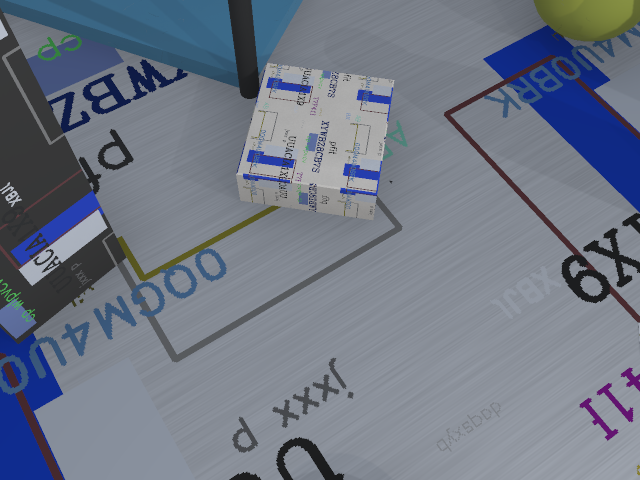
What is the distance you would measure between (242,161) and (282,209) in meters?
0.04

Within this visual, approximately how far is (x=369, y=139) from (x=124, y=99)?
6.34 inches

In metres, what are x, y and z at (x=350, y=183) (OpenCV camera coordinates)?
(0.016, -0.030, 0.372)

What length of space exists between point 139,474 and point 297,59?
27.0cm

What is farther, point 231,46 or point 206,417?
point 231,46

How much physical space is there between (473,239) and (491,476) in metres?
0.13

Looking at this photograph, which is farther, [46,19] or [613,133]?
[46,19]

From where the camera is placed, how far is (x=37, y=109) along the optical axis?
0.27 metres

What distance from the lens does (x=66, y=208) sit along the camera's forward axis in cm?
31.5

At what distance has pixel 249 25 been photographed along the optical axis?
385 millimetres

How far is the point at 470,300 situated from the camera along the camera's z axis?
1.216 feet

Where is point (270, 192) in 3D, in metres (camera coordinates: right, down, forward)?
(-0.028, -0.026, 0.385)

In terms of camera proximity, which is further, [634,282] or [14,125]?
[634,282]

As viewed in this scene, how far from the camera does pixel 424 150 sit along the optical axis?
41.8 centimetres

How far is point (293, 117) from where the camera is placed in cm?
39.3

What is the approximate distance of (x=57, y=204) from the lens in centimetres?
30.8

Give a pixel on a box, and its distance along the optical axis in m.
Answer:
(316,141), 0.385 m

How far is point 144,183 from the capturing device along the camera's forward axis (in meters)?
0.40
